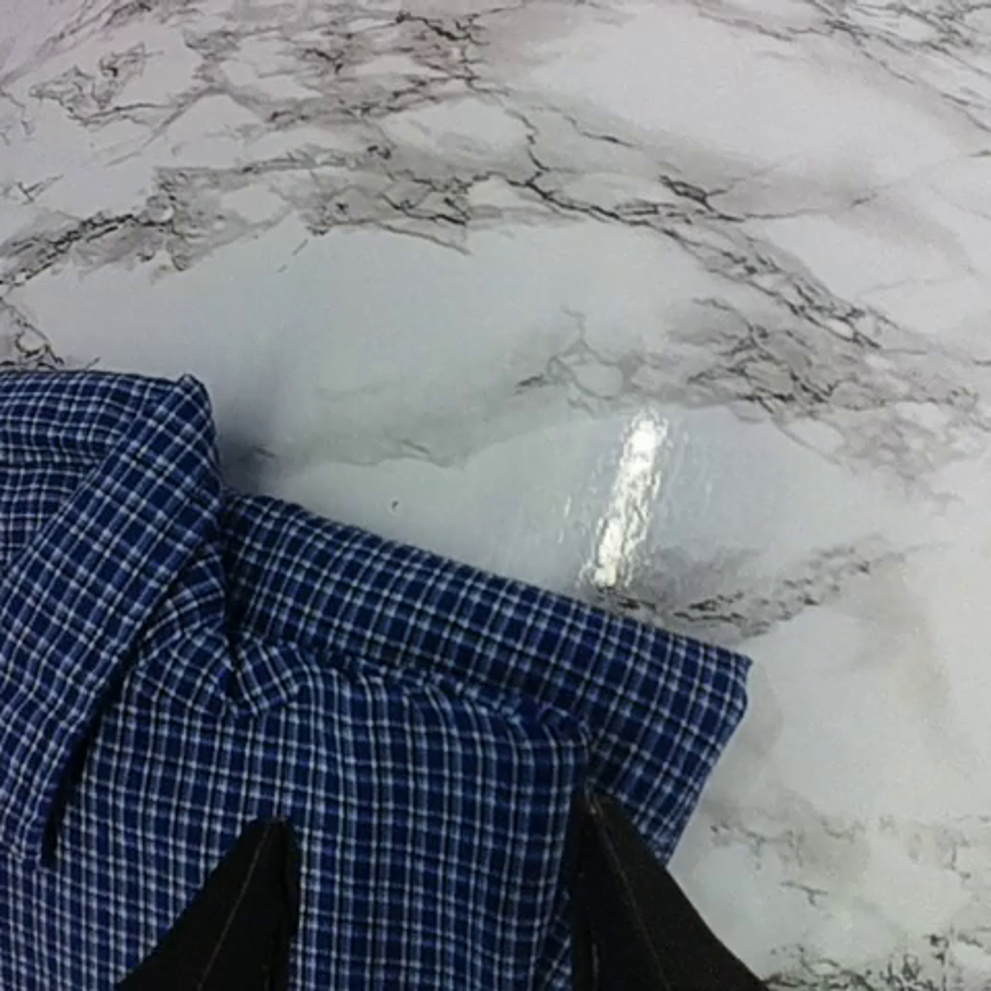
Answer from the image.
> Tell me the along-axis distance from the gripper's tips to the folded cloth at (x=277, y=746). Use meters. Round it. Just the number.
0.03
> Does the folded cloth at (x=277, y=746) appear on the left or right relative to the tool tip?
left
